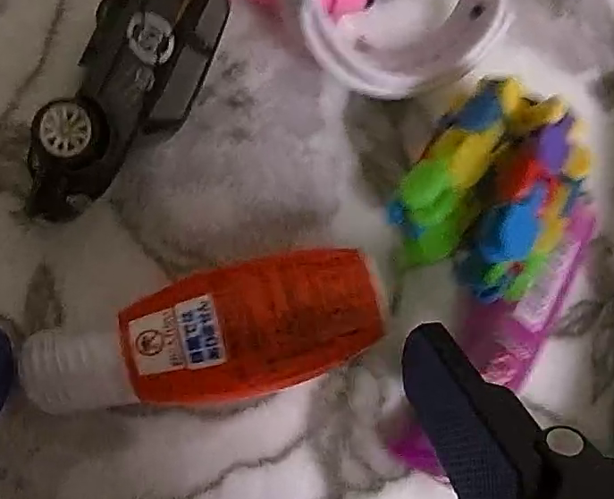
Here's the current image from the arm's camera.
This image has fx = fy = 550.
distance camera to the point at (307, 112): 13.6 cm
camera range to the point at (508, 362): 12.3 cm
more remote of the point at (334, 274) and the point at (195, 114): the point at (195, 114)
